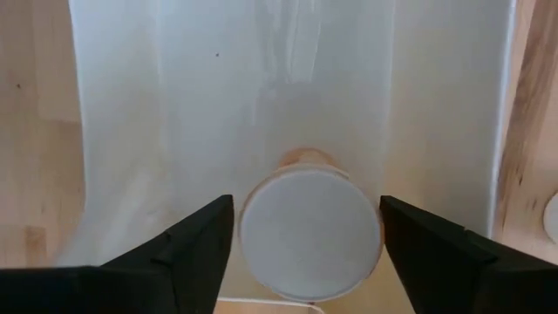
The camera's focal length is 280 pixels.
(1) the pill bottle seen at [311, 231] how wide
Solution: 0.042 m
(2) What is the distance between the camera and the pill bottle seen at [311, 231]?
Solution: 0.083 m
